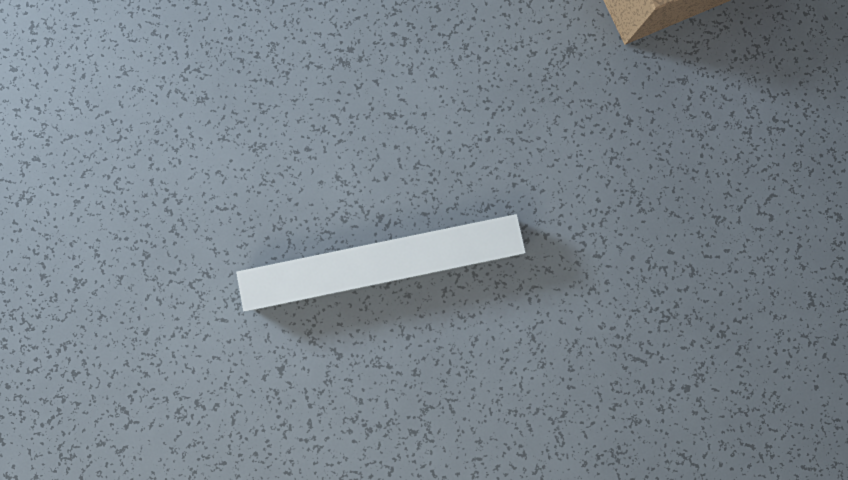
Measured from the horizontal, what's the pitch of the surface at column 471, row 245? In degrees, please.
0
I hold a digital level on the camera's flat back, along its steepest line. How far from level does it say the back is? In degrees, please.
5
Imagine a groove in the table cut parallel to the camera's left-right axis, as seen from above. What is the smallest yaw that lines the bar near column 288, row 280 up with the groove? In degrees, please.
12
